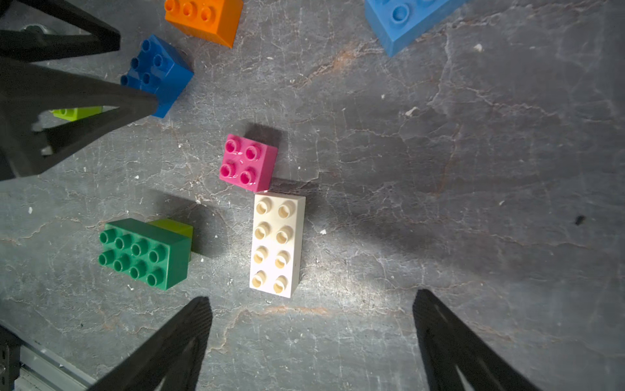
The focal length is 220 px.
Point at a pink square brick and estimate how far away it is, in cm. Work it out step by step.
Location: (248, 163)
Opposite edges: (223, 158), (272, 170)
Apparent size = √((272 - 223)² + (170 - 158)²) = 50 px
Real size ≈ 3.6 cm
Distance from the camera = focal length × real size / apparent size = 220 × 3.6 / 50 = 15.8 cm
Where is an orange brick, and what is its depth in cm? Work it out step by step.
Location: (207, 19)
Opposite edges: (172, 24), (238, 24)
Apparent size = 238 - 172 = 66 px
Real size ≈ 5.0 cm
Distance from the camera = focal length × real size / apparent size = 220 × 5.0 / 66 = 16.7 cm
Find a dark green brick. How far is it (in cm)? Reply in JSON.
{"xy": [146, 251], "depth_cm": 16.1}
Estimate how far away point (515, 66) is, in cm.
12.4
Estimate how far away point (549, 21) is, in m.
0.118
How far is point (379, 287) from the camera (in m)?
0.151
